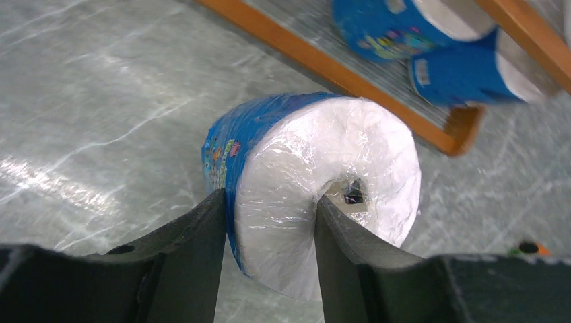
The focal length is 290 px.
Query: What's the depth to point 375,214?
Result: 15.1 centimeters
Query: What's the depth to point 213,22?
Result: 26.7 centimeters
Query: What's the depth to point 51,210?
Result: 24.2 centimeters
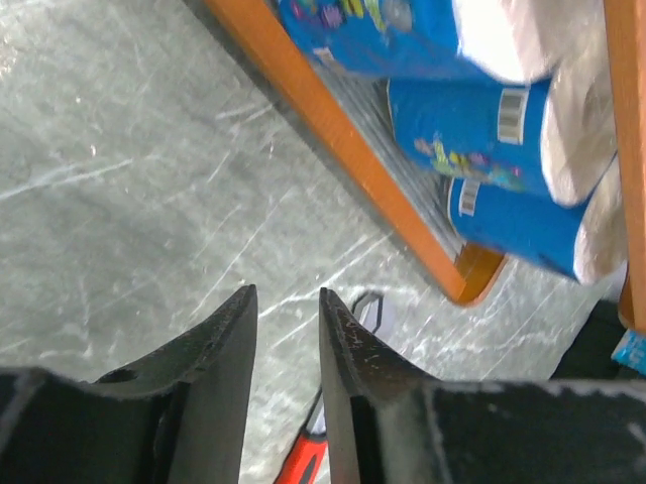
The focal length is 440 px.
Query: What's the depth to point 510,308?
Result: 55.4 centimeters
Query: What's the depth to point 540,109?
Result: 20.4 centimeters
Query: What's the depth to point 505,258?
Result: 41.1 centimeters
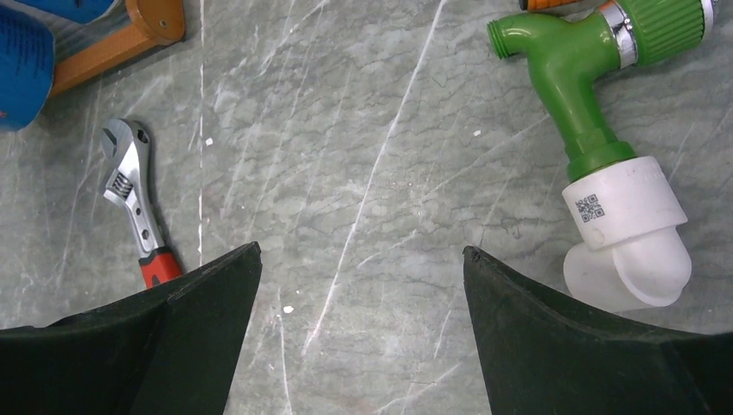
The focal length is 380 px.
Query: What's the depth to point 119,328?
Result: 7.0 centimeters
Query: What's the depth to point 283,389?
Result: 26.7 centimeters
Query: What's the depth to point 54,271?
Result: 37.7 centimeters
